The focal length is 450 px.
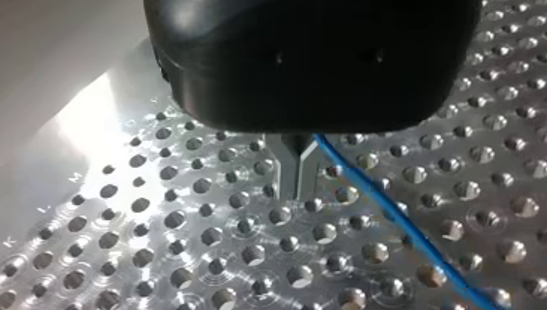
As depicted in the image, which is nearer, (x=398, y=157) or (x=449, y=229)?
(x=449, y=229)

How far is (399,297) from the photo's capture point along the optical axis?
0.152m

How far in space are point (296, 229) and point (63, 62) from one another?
0.691 feet

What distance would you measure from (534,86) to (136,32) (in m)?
0.236

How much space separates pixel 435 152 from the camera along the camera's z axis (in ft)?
0.629

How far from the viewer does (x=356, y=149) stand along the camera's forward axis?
0.200 meters

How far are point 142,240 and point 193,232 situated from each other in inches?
0.85

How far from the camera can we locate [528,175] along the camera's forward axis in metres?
0.176

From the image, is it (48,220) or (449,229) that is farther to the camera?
(48,220)

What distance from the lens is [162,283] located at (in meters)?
0.170

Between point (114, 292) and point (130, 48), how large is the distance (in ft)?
0.573

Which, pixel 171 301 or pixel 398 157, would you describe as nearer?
pixel 171 301

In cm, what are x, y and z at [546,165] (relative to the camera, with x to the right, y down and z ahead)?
(10.5, 0.4, 17.8)

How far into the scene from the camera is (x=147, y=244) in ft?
0.603

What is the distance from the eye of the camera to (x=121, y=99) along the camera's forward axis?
0.256 m

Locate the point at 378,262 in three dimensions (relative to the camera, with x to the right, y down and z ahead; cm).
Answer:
(3.7, 3.8, 16.2)

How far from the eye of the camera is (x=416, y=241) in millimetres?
164

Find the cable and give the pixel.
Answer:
(416, 235)
